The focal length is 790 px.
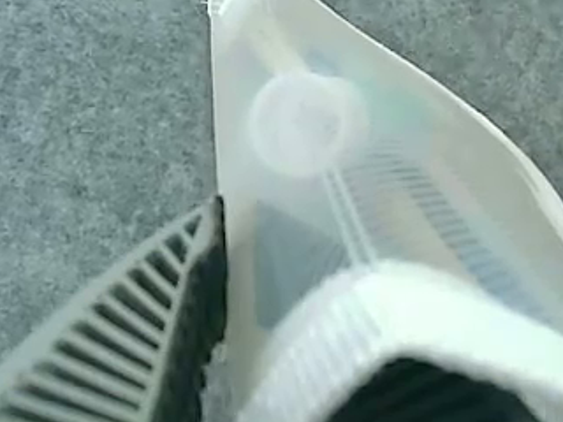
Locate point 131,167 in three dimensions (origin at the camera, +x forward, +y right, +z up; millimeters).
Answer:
(277, -52, 15)

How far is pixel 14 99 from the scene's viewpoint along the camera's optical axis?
0.269 metres

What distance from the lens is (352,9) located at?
0.295 meters

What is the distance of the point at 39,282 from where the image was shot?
0.273m

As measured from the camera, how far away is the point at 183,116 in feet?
0.919

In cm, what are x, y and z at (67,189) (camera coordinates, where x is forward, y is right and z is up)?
(27.3, -7.2, 0.8)

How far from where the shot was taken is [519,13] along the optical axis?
31.4 centimetres

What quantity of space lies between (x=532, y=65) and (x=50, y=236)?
197 millimetres

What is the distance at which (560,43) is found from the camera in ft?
1.047

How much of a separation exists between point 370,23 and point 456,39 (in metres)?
0.037

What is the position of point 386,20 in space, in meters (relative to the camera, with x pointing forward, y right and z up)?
(0.298, 0.040, 0.073)

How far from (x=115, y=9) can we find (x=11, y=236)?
8.4 centimetres

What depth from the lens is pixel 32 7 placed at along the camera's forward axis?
269mm

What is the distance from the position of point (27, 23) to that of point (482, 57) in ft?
0.562

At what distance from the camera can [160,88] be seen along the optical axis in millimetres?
279

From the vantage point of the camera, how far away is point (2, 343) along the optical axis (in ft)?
0.887
